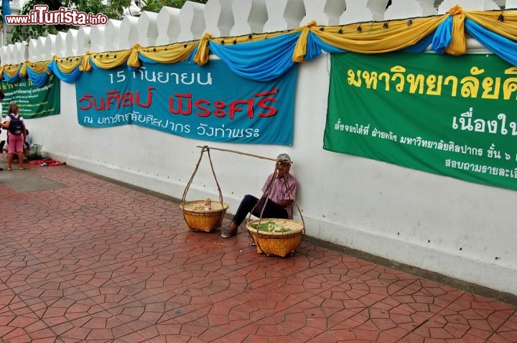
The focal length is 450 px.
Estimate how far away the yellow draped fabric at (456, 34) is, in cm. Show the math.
Edge pixels: (463, 13), (455, 55)
Real span ~ 39.3 cm
Apparent span = sqrt((463 - 455)**2 + (55 - 13)**2) = 43 px
Depth = focal length * real span / apparent span = 450 * 39.3 / 43 = 411.3 cm
